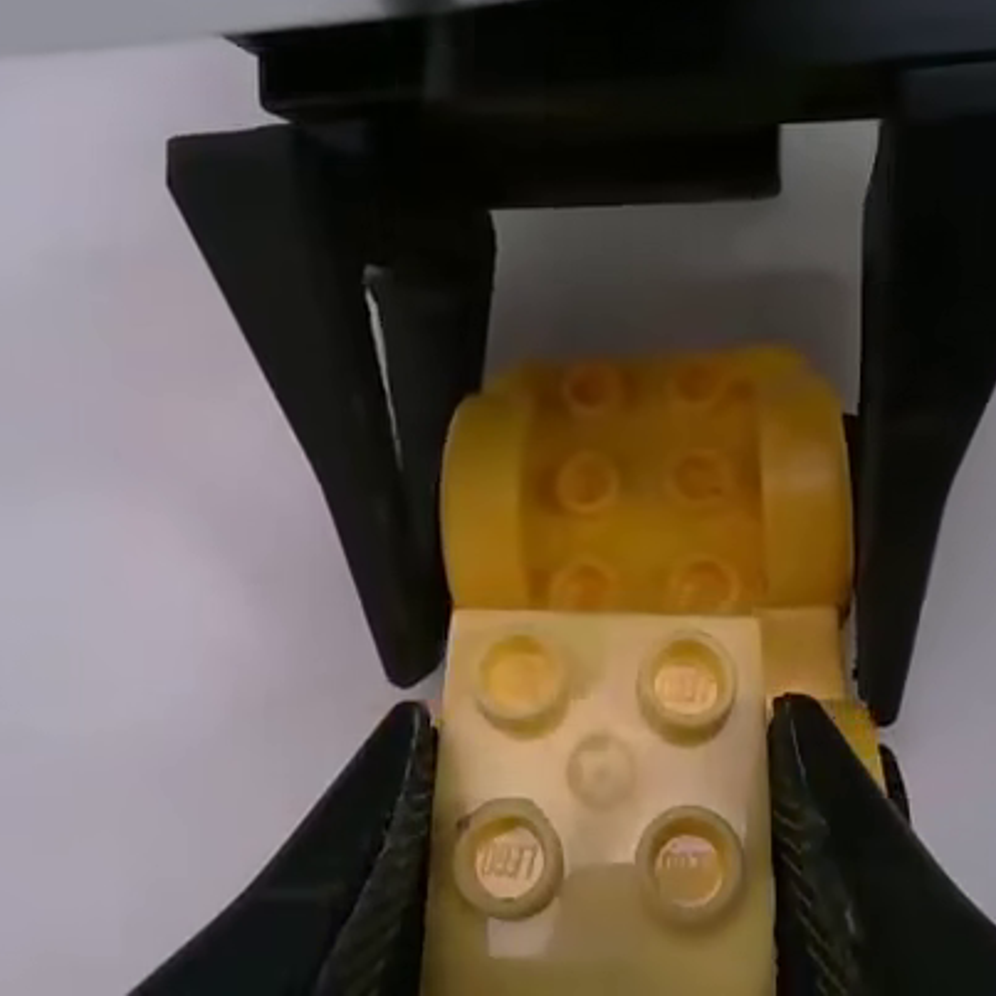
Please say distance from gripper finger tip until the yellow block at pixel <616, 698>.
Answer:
0.009 metres
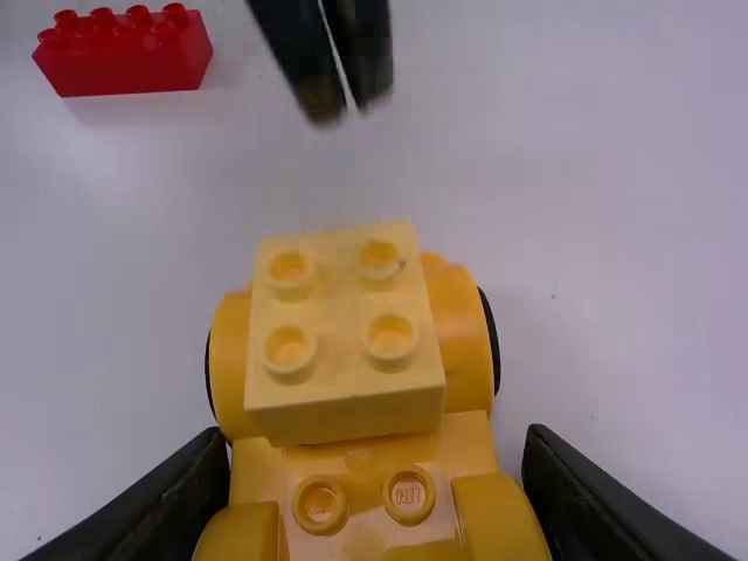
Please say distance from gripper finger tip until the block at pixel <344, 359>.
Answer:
0.030 metres
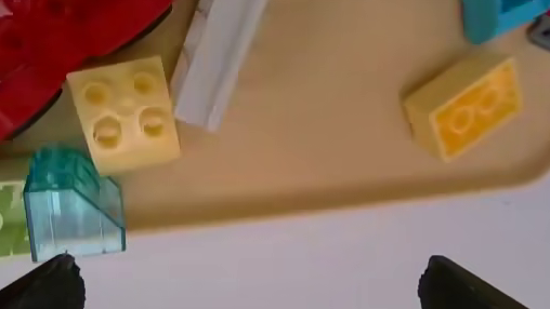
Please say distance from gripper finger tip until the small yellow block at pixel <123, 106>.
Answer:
0.082 metres
